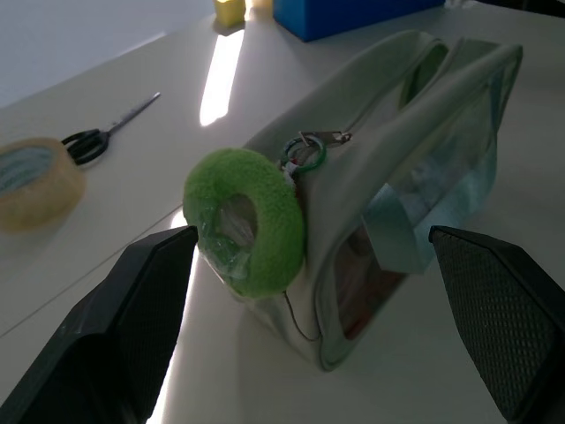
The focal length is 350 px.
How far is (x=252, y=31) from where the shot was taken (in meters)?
0.614

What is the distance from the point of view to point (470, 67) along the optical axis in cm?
19.3

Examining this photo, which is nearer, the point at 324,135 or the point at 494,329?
the point at 494,329

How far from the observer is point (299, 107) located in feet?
0.656

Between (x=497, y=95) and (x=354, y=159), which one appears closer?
(x=354, y=159)

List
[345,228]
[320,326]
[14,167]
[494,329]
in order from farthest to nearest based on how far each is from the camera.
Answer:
[14,167]
[320,326]
[345,228]
[494,329]

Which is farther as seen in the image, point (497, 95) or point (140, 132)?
point (140, 132)

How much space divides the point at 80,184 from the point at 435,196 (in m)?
0.369

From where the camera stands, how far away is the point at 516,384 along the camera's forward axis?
2.61 inches

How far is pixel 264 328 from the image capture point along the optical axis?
0.266 m

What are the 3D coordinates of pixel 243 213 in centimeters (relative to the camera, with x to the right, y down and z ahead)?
(-1.8, 0.0, 15.5)

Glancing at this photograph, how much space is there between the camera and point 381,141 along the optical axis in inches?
6.20

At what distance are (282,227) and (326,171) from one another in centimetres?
3.6

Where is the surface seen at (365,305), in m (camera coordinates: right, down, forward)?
(0.054, 0.061, 0.231)

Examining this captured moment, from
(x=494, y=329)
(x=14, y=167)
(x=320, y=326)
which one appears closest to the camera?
(x=494, y=329)

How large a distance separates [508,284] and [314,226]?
3.51 inches

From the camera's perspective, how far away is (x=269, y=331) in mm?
264

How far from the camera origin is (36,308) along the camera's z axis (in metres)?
0.309

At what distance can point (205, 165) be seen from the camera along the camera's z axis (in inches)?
6.12

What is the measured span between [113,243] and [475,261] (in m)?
0.334

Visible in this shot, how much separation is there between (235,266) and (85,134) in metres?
0.393

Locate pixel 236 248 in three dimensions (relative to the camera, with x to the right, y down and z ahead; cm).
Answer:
(-2.1, 1.6, 15.5)

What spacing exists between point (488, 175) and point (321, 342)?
17.7 cm
